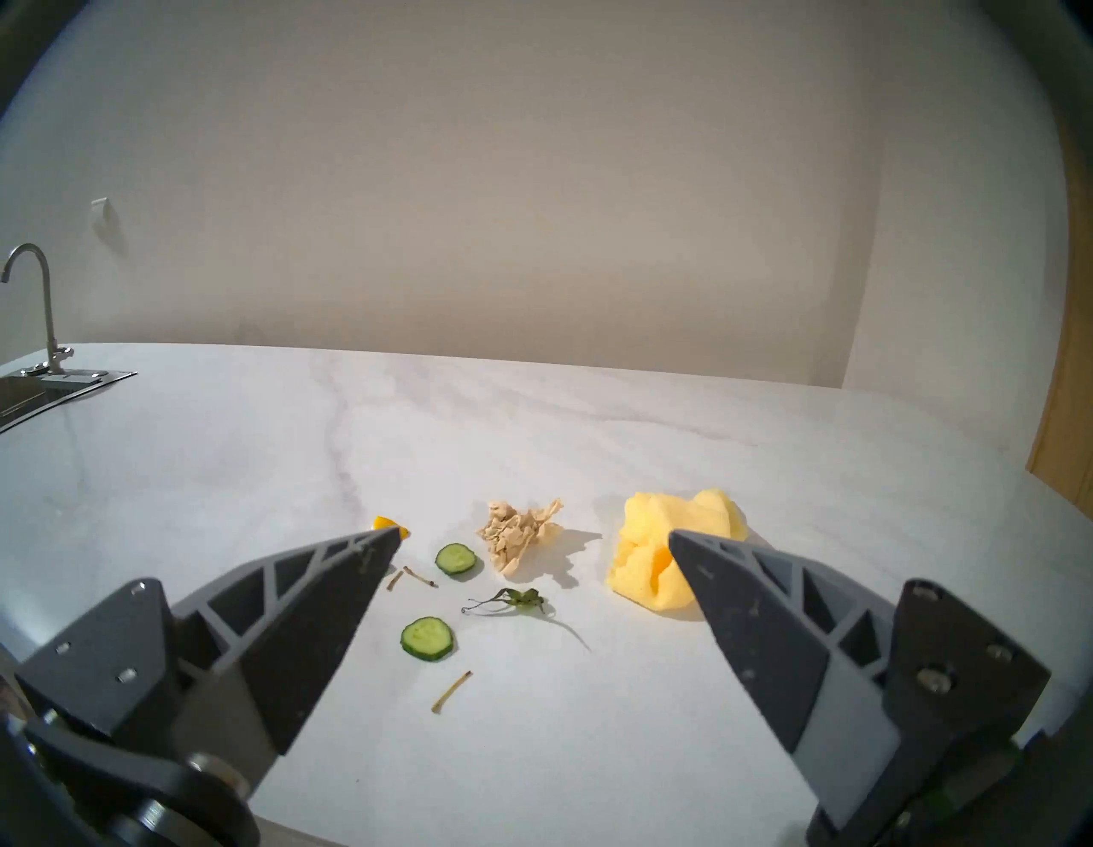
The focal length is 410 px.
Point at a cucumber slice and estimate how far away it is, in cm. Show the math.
Location: (427, 639)
Endpoints: (407, 652), (448, 626)
Apparent size = sqrt((448 - 407)**2 + (652 - 626)**2) = 49 px
True size ~ 2.6 cm
Distance from the camera = focal length * true size / apparent size = 410 * 2.6 / 49 = 21.8 cm
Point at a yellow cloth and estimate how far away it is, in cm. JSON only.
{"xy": [643, 574], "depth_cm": 26.9}
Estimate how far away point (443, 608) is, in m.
0.25
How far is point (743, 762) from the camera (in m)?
0.17
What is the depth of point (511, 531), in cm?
29.1
